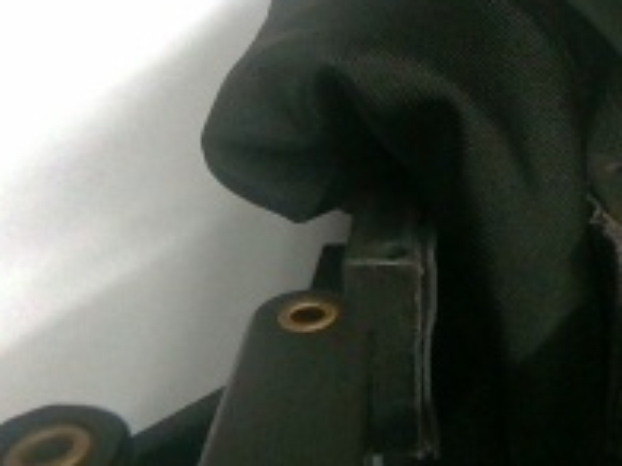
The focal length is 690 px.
Please compute the straight-line distance between the spot at pixel 173,193 and the spot at pixel 413,110. Report lengths in centimeters. 6.0 cm.
From where the camera sits, does the spot at pixel 413,110 lie nearer than the spot at pixel 173,193? (yes/no) Yes.
Estimate the camera's range to the spot at pixel 438,46. Report lengths in centimeters. 8.5 cm.
how far away is the spot at pixel 224,68 from the camera in this shot
Report lengths in centimeters. 14.0 cm.
Find the distance between the spot at pixel 438,46 and the spot at pixel 202,240. Report lengths in centimeters. 6.1 cm.
Figure out the depth difference between the spot at pixel 202,240 and the closer spot at pixel 457,461
Report lengths in centimeters. 4.3 cm.
